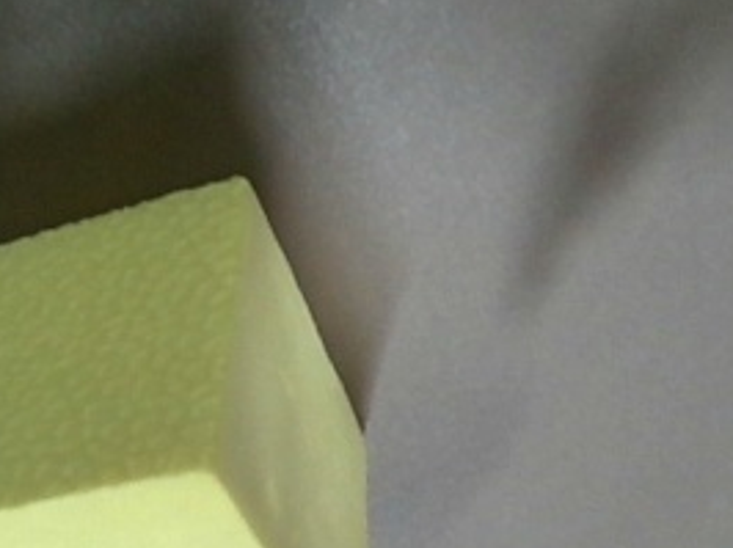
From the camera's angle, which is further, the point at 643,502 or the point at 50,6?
the point at 643,502

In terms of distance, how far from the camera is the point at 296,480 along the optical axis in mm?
149

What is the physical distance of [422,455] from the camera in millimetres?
205

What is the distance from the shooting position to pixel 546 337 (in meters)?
0.187

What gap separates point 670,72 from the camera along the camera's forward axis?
0.155 meters

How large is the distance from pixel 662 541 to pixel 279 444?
113mm

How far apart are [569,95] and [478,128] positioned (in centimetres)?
1.4

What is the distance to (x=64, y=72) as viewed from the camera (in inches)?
5.96

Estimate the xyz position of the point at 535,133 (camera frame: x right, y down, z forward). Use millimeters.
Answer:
(25, -21, 161)

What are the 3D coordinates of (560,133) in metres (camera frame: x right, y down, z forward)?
(0.029, -0.021, 0.161)

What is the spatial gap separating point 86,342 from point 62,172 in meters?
0.033

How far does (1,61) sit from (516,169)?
0.254ft

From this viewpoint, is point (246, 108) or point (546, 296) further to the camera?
point (546, 296)

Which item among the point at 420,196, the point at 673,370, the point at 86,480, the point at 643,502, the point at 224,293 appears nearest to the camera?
the point at 86,480

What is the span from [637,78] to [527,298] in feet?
0.140

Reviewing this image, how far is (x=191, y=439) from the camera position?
0.404 ft

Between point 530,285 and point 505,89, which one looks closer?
point 505,89

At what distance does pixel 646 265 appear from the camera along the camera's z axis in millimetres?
177

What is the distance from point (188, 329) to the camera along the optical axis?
0.140m

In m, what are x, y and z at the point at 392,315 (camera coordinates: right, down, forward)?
(0.004, 0.007, 0.182)

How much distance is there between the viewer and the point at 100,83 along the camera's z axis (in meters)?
0.153

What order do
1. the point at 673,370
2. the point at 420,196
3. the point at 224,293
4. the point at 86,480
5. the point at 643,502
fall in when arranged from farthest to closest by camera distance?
the point at 643,502
the point at 673,370
the point at 420,196
the point at 224,293
the point at 86,480

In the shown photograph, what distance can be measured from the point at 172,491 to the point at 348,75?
6.5cm
